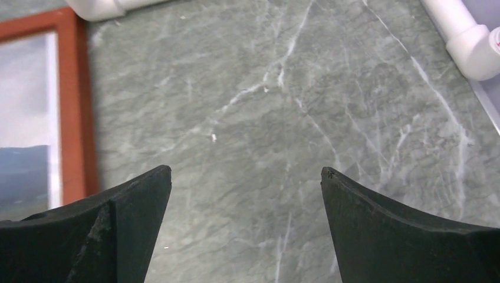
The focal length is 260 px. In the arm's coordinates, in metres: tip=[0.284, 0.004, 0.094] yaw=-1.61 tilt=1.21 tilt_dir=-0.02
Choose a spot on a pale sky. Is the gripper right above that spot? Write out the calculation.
Pale sky: at (23, 52)
Where the gripper would land: (254, 192)
Offset right in the image ~ -0.256 m
Offset up in the image ~ 0.152 m
Image right, in the arm's axes = (cos(yaw), sin(yaw)) = (cos(-1.61), sin(-1.61)) = (-0.039, -0.999)
Image up, in the arm's axes = (-sin(yaw), cos(yaw)) = (0.999, -0.039)
Move = offset right * image right + offset up * image up = -0.256 * (-0.039, -0.999) + 0.152 * (0.999, -0.039) = (0.162, 0.250) m
Goal = tip + move = (0.284, 0.004) + (0.162, 0.250) = (0.446, 0.254) m
Distance to move = sqrt(0.162**2 + 0.250**2) = 0.298 m
Lined up (within 0.02 m)? 0.298 >= 0.02, so no
